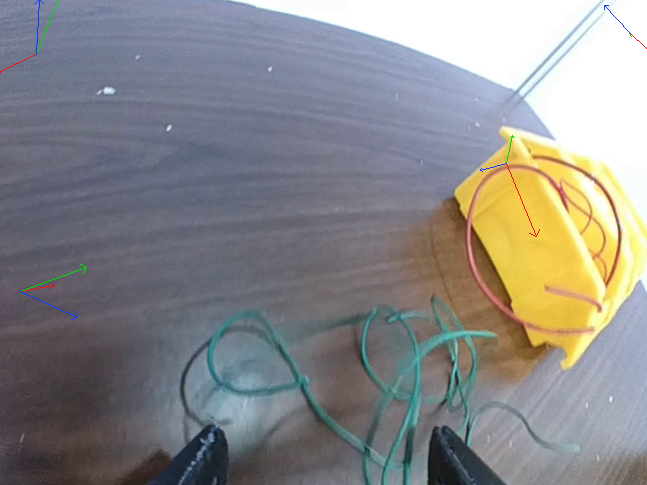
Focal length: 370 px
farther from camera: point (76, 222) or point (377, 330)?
point (377, 330)
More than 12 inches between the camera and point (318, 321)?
no
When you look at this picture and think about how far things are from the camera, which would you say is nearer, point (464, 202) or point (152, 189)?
point (152, 189)
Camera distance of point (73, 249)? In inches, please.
6
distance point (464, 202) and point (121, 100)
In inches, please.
11
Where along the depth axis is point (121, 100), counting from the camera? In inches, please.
8
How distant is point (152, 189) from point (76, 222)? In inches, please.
2
